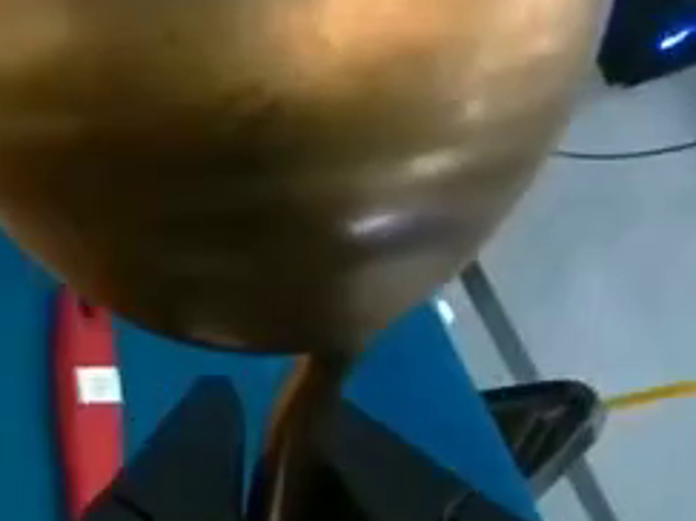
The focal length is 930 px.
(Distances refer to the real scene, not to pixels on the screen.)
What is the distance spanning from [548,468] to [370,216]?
294 mm

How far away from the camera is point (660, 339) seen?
2.301 meters

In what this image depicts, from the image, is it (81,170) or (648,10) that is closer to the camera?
(81,170)

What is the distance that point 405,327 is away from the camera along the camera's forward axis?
0.926 ft

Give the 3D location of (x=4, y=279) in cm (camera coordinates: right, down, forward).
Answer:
(-9.4, 0.5, 24.2)

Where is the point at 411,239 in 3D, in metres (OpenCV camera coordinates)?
(0.004, -0.002, 0.073)

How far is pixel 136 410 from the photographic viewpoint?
0.266 m

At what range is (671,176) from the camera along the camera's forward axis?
2527 mm

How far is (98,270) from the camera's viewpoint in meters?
0.072

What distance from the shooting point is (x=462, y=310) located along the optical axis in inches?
71.87

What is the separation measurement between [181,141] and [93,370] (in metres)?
0.203

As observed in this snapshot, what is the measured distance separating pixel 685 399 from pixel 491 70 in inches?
94.61

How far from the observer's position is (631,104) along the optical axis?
8.125 ft

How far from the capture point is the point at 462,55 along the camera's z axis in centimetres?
6.7

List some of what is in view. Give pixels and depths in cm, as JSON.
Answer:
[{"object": "copper spoon", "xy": [236, 21], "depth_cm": 6.2}]

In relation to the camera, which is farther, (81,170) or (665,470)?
(665,470)

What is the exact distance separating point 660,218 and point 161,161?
2484mm

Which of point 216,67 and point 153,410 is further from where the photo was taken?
point 153,410
